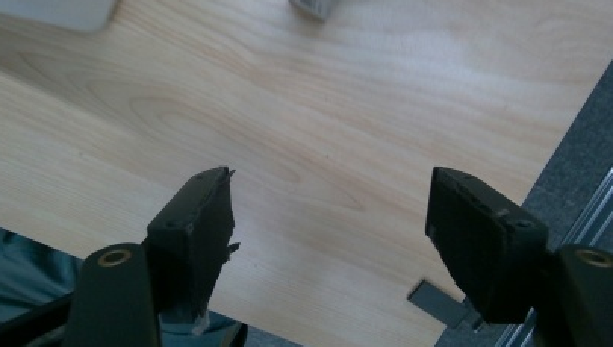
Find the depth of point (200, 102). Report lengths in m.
0.217
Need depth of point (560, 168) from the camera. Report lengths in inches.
32.1
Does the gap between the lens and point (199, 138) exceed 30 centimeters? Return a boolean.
False
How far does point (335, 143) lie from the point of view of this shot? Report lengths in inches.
8.8
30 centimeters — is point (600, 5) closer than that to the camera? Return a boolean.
True
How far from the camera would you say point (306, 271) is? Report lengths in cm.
24.5
